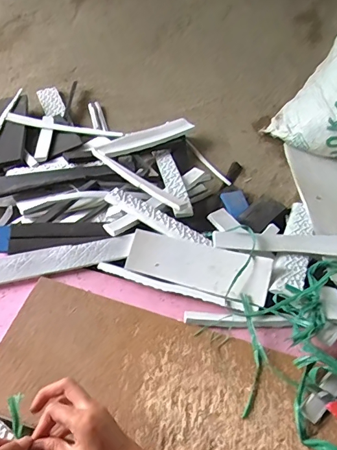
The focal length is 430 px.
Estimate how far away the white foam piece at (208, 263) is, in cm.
75.9
